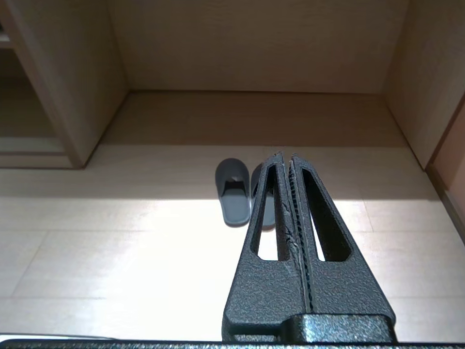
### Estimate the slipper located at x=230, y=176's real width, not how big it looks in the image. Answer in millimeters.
about 97 millimetres

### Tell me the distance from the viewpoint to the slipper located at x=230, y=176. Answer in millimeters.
about 993 millimetres

